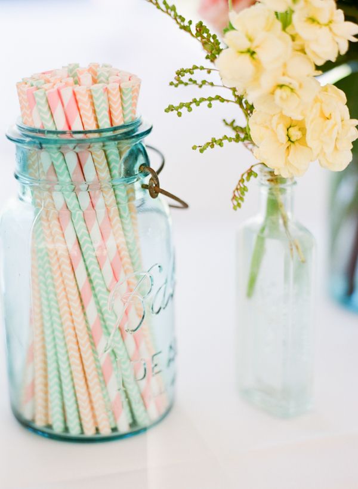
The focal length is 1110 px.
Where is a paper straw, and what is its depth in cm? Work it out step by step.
Pixel: (80, 318)
Endpoints: (44, 156), (106, 433)
Span in the image = √((106 - 44)² + (433 - 156)²) = 284 px
Physical span ≈ 16.1 cm
Distance = focal length × physical span / span in the image = 1110 × 16.1 / 284 = 62.9 cm
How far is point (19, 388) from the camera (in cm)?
66.0
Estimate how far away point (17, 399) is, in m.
0.66
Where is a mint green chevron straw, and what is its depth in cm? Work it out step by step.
Pixel: (49, 125)
Endpoints: (40, 89), (114, 426)
Span in the image = √((114 - 40)² + (426 - 89)²) = 345 px
Physical span ≈ 18.4 cm
Distance = focal length × physical span / span in the image = 1110 × 18.4 / 345 = 59.2 cm
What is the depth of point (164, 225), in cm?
65.0
